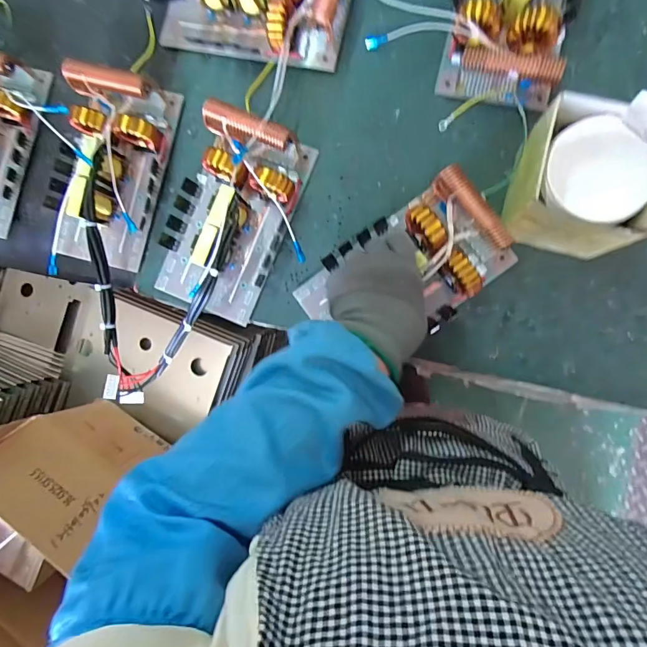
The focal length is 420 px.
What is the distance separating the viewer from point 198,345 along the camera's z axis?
800 mm

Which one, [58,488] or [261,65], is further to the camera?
[58,488]

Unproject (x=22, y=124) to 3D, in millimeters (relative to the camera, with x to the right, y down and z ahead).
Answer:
(-399, -264, 563)

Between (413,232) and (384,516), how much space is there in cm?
34.0

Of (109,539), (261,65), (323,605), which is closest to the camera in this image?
(323,605)

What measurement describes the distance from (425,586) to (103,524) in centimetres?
20.3

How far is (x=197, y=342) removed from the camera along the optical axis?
799 millimetres

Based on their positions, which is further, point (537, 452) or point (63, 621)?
point (537, 452)

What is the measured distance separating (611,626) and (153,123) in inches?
24.06

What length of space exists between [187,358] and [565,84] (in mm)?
701

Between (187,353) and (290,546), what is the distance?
630mm

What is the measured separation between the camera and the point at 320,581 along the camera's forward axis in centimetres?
18.4

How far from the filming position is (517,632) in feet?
0.516

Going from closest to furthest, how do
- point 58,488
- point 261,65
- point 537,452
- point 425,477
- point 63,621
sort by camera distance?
point 63,621 → point 425,477 → point 537,452 → point 261,65 → point 58,488

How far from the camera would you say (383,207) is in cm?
50.2

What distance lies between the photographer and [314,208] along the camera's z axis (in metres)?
0.509

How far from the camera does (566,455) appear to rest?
1.191 metres

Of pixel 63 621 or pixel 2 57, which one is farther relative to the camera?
pixel 2 57

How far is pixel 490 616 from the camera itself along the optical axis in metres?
0.163

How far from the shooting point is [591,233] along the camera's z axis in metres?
0.392

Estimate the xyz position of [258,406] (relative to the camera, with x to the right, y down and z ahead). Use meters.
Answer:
(-0.046, 0.059, 0.299)

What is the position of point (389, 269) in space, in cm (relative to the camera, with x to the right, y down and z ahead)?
(5.9, -4.8, 37.8)

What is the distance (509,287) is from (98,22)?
0.650m
